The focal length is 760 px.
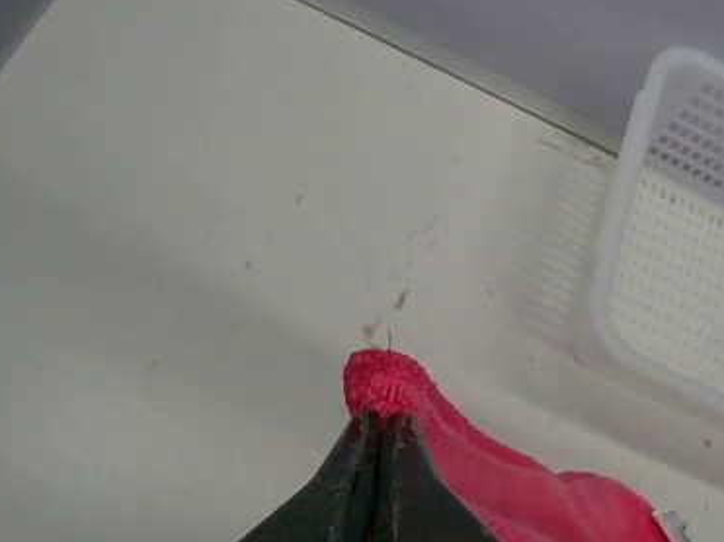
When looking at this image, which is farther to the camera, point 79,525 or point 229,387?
point 229,387

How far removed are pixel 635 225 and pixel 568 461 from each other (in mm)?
204

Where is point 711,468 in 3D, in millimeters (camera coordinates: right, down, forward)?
(259, 147, 537)

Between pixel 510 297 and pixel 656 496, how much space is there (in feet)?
0.580

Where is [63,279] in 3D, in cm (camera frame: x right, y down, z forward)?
(-18.5, 0.6, 49.0)

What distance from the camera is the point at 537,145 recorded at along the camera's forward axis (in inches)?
24.05

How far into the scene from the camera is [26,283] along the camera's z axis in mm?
484

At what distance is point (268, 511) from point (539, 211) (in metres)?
0.301

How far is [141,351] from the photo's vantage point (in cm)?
48.3

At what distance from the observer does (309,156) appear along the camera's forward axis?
1.839 feet

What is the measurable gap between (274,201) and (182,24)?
15.6 centimetres

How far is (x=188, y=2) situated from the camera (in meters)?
0.588

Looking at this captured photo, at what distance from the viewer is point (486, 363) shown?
0.530 m

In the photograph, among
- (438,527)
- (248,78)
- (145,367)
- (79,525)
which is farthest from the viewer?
(248,78)

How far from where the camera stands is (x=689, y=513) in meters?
0.521

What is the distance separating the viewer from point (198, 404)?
0.478 metres

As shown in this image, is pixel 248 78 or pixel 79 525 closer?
pixel 79 525

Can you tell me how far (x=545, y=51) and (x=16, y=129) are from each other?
0.388 m

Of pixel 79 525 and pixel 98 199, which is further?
pixel 98 199

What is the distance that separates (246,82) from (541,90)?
0.789 feet

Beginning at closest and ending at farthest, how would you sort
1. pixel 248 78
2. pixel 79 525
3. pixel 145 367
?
pixel 79 525 < pixel 145 367 < pixel 248 78

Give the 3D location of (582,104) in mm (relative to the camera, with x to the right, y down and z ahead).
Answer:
(185, -140, 627)

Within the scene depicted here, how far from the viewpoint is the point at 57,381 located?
0.466 meters
